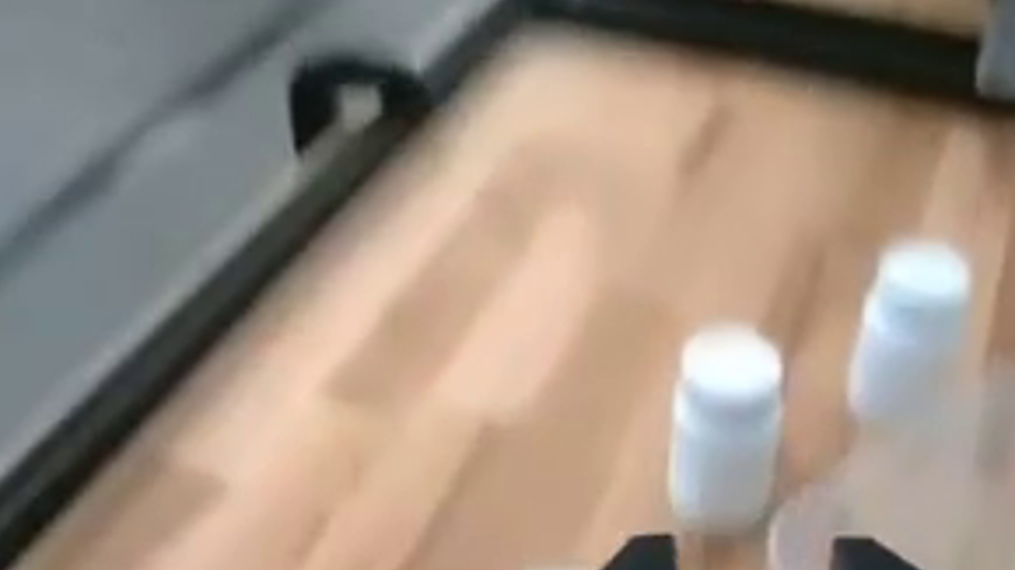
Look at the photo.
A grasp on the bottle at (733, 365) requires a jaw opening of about 1.6 inches.
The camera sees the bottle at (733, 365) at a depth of 16.1 inches.
